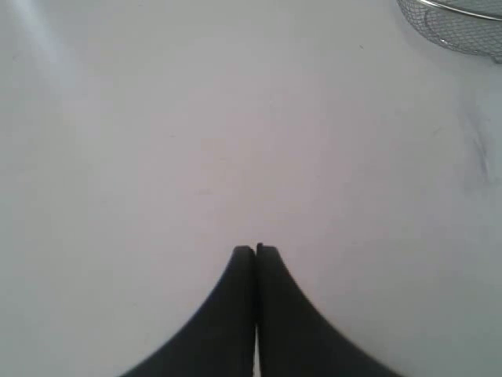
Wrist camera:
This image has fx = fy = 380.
Right now, the basket at (463,31) is 29.3 cm from the gripper tips.
